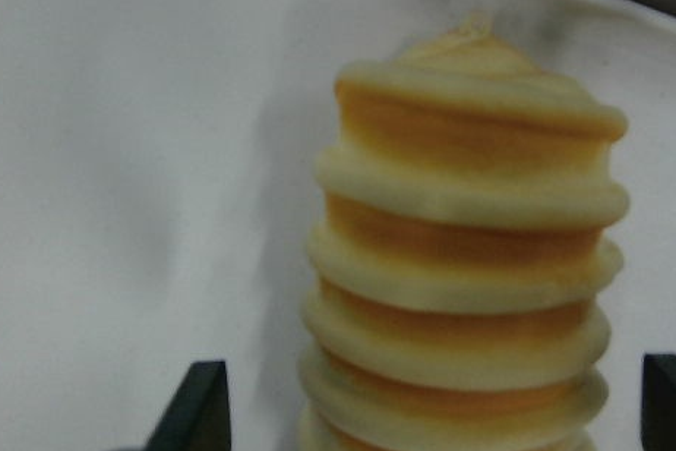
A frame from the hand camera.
how far should the hand go to the side and up or down to be in front of the bread located at 466,276 0.3 cm to the right, 3.7 cm up
